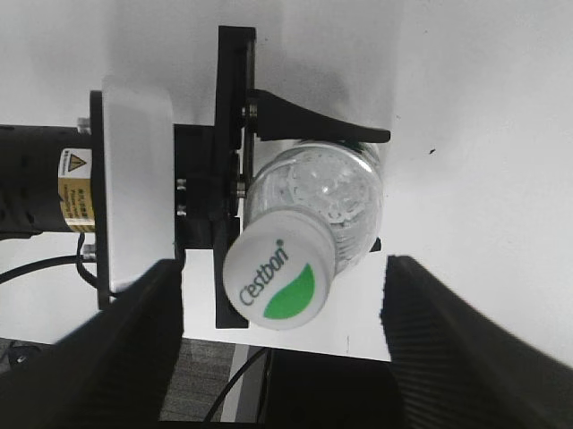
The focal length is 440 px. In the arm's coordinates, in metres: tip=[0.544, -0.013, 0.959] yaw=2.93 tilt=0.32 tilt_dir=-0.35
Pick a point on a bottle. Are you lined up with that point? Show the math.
Bottle: at (333, 201)
Where the gripper would land: (284, 290)
Error right in the image ≈ 0.002 m
Error up in the image ≈ 0.002 m
Image right, in the arm's axes = (cos(yaw), sin(yaw)) = (cos(2.93), sin(2.93)) = (-0.978, 0.210)
Image up, in the arm's axes = (-sin(yaw), cos(yaw)) = (-0.210, -0.978)
Move = error right × image right + error up × image up = 0.002 × (-0.978, 0.210) + 0.002 × (-0.210, -0.978) = (-0.002, -0.002) m
Goal = tip + move = (0.544, -0.013) + (-0.002, -0.002) = (0.542, -0.015) m
Length of the move = √((-0.002)² + (-0.002)²) = 0.003 m
Lined up (within 0.02 m)? 0.003 < 0.02, so yes
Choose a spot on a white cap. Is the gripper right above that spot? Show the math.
White cap: at (281, 261)
Where the gripper would land: (284, 290)
Error right in the image ≈ -0.001 m
Error up in the image ≈ 0.009 m
Image right, in the arm's axes = (cos(yaw), sin(yaw)) = (cos(2.93), sin(2.93)) = (-0.978, 0.210)
Image up, in the arm's axes = (-sin(yaw), cos(yaw)) = (-0.210, -0.978)
Move = error right × image right + error up × image up = -0.001 × (-0.978, 0.210) + 0.009 × (-0.210, -0.978) = (-0.001, -0.009) m
Goal = tip + move = (0.544, -0.013) + (-0.001, -0.009) = (0.543, -0.022) m
Length of the move = √((-0.001)² + (-0.009)²) = 0.009 m
Lined up (within 0.02 m)? 0.009 < 0.02, so yes
